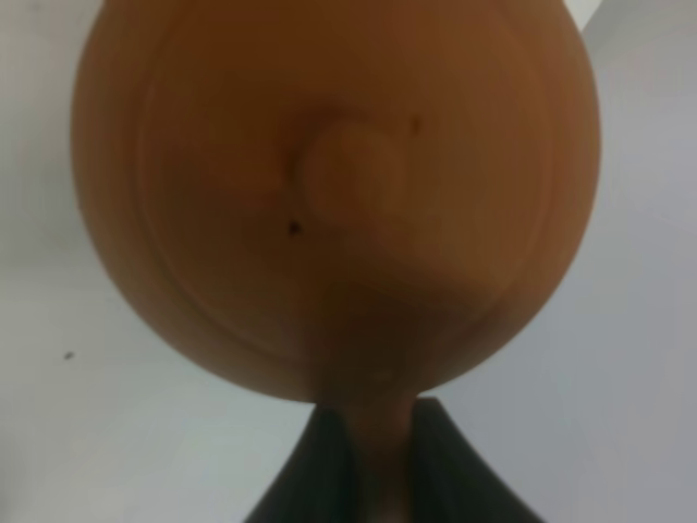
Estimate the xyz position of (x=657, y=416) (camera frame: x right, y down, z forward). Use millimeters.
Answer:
(188, 95, 412)

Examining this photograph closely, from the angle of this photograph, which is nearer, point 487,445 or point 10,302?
point 10,302

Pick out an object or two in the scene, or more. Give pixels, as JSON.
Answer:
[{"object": "squat reddish-brown clay teapot", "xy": [339, 196]}]

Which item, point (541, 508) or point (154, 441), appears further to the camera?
point (541, 508)

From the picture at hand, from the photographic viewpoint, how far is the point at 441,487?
8.7 cm

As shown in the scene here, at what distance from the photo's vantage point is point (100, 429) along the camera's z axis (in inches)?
10.11

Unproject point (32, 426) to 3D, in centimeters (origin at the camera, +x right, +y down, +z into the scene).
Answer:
(-10.8, 5.6, 22.7)

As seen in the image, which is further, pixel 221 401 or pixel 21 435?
pixel 221 401

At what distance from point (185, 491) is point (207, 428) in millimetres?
54

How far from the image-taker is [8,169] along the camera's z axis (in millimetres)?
157

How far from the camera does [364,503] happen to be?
11.0 centimetres

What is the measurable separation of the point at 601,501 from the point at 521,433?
0.213ft

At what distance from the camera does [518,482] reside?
1.466ft

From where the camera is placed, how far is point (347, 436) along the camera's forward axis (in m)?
0.11

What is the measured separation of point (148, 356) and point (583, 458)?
0.30 meters

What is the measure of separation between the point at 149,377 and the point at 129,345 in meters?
0.03

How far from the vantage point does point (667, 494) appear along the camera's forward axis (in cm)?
41.8

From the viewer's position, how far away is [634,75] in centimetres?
37.6
